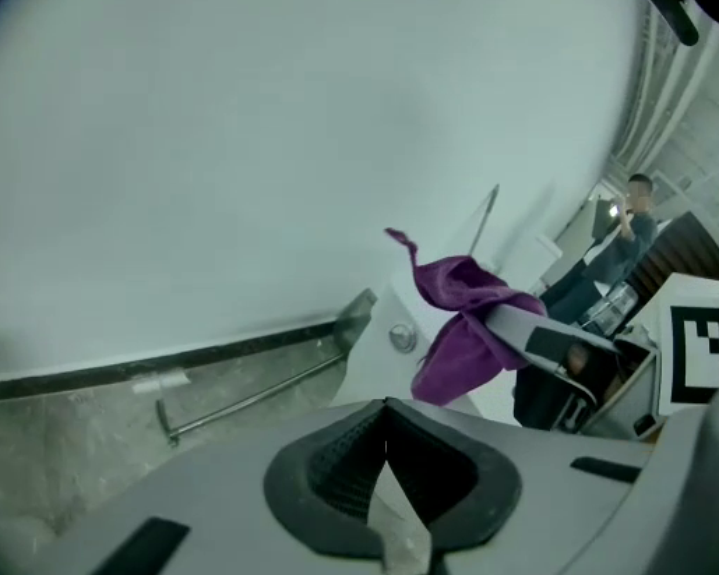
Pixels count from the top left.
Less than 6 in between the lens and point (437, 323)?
No
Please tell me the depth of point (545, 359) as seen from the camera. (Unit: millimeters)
102 mm
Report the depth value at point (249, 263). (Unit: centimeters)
44.0 cm
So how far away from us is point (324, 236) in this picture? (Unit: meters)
0.505 m
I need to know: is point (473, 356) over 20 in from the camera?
No
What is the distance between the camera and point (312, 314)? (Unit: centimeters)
69.7 cm
